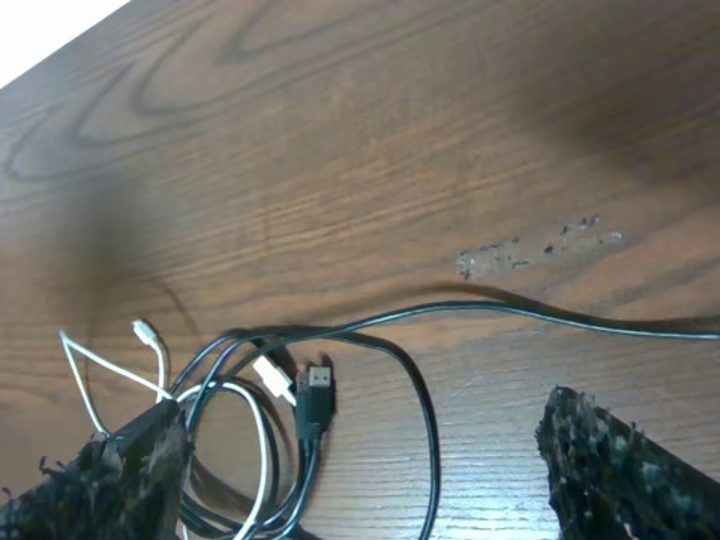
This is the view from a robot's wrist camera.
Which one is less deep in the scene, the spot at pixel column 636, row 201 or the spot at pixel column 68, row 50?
the spot at pixel column 636, row 201
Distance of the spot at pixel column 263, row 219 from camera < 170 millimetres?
no
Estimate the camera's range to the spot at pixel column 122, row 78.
432 millimetres
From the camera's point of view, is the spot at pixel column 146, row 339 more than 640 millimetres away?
no
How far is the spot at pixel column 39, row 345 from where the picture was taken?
446 millimetres
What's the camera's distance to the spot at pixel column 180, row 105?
392 millimetres
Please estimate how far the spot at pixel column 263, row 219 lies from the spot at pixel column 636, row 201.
226 millimetres
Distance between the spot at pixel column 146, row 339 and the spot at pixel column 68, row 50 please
321 millimetres
